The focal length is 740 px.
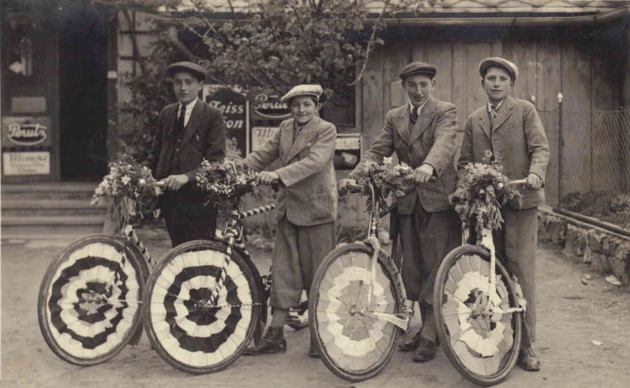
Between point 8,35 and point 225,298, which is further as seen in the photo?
point 8,35

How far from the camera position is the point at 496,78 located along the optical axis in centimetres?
486

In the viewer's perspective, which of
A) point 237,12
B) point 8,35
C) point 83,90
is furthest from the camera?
point 83,90

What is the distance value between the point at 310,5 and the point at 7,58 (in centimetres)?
539

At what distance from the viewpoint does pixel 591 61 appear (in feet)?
32.7

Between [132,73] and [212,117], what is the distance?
562cm

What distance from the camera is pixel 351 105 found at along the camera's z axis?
1002 cm

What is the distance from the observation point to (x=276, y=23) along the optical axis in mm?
8297

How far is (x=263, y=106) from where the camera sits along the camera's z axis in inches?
392

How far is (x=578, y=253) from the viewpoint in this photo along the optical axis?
8.22 metres

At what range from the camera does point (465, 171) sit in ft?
16.3

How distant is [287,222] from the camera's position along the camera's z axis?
16.8 ft

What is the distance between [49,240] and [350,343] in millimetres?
6270

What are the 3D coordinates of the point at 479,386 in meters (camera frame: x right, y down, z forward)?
(1.00, 1.17, 4.49)

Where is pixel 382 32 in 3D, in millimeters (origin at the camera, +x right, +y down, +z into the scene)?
(895, -2141, 9852)

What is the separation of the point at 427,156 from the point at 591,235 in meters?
3.81

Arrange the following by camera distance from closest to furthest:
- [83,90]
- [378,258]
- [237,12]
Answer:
[378,258] < [237,12] < [83,90]

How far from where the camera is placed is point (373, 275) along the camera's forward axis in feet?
15.1

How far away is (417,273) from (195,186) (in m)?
1.64

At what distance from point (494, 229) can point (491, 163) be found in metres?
0.48

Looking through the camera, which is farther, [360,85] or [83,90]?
[83,90]

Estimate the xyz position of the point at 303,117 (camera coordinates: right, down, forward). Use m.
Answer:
(-0.08, -0.52, 5.04)

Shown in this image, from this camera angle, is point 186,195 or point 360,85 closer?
point 186,195
